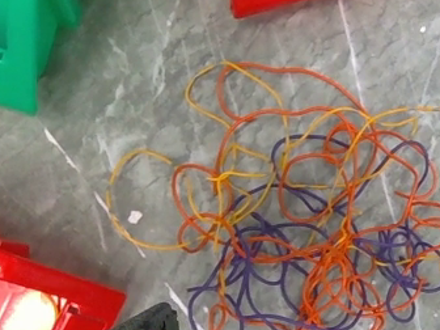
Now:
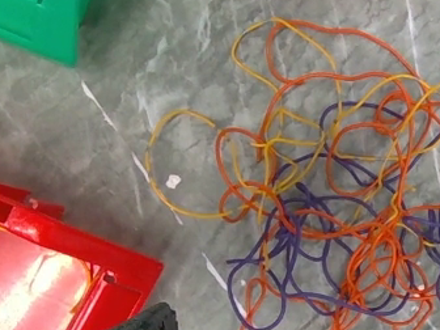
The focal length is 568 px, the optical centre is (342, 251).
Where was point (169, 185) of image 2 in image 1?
[131, 220]
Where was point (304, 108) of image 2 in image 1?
[256, 142]
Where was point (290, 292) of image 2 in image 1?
[245, 314]
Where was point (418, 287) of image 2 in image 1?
[371, 304]
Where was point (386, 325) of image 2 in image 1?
out of view
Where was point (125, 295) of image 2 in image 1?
[89, 325]
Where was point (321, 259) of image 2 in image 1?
[279, 283]
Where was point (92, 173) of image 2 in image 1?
[57, 213]
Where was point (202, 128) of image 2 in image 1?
[160, 166]
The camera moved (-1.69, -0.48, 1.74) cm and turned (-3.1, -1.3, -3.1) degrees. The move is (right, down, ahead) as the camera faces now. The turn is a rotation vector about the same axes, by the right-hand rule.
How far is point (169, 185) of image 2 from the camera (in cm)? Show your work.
Match in image 1: (131, 220)
Lens distortion: small
With the camera's turn undone = (131, 220) rotated by (3.1, 1.3, 3.1) degrees = (147, 178)
Disparity in x = 147 - 169 = -22 px
Pixels from centre = 147 - 342 = -195 px
Depth = (focal length · move right - pixels from centre · move ahead) / disparity = (568 · (-1.69) - (-195) · 1.74) / (-22) = (-959.92 - (-339.3)) / (-22) = -620.62 / (-22) = 28.2 cm
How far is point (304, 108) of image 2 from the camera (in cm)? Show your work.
Match in image 1: (256, 142)
Lens distortion: small
With the camera's turn undone = (256, 142) rotated by (3.1, 1.3, 3.1) degrees = (275, 106)
Disparity in x = 275 - 304 = -29 px
Pixels from centre = 275 - 342 = -67 px
Depth = (focal length · move right - pixels from centre · move ahead) / disparity = (568 · (-1.69) - (-67) · 1.74) / (-29) = (-959.92 - (-116.58)) / (-29) = -843.34 / (-29) = 29.1 cm
